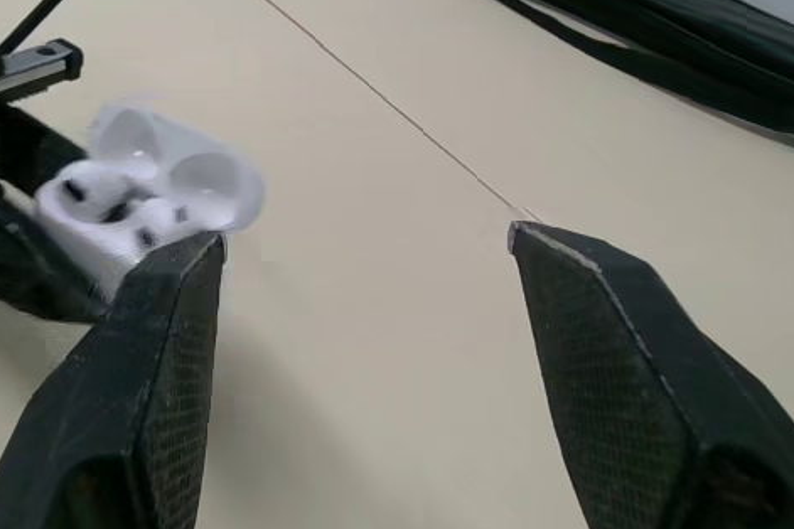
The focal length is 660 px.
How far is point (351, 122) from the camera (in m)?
0.397
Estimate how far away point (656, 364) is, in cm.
6.3
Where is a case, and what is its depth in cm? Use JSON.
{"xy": [144, 199], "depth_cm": 15.9}
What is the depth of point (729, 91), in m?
0.501
